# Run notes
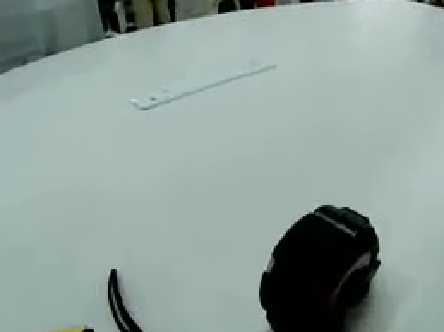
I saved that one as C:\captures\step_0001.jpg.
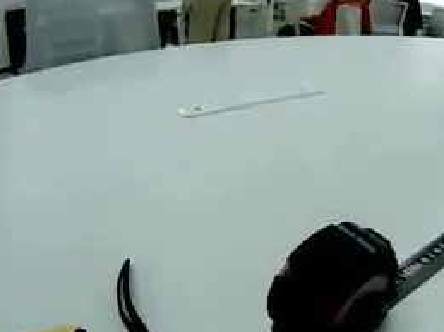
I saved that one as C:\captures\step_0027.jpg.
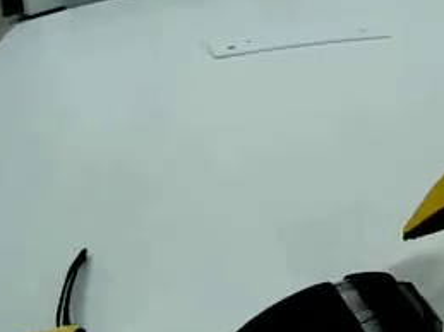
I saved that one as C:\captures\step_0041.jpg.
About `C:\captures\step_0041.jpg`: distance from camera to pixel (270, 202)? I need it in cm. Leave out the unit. 25.8
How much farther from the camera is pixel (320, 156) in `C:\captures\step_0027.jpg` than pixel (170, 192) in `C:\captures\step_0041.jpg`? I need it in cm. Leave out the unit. 18.1
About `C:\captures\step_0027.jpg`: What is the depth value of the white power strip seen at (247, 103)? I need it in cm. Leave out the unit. 64.4
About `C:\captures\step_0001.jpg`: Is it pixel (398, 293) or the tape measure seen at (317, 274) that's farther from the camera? pixel (398, 293)
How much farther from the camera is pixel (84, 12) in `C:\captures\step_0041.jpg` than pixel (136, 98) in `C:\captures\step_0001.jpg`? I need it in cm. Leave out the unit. 21.1
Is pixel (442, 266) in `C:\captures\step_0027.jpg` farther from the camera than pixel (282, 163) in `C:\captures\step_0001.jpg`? no
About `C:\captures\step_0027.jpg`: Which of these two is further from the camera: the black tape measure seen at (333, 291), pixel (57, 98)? pixel (57, 98)
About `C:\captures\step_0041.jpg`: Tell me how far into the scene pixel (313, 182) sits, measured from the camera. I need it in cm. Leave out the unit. 27.0
